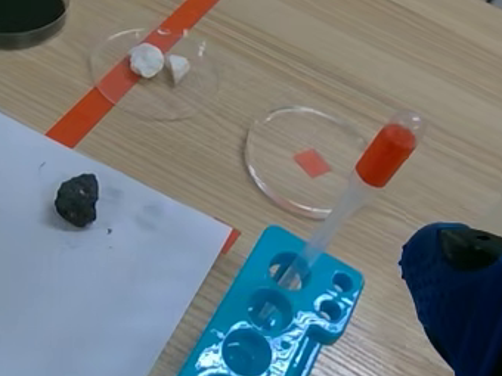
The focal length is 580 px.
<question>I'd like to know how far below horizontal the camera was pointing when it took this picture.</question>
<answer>50 degrees</answer>
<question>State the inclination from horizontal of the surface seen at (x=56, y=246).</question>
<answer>0 degrees</answer>
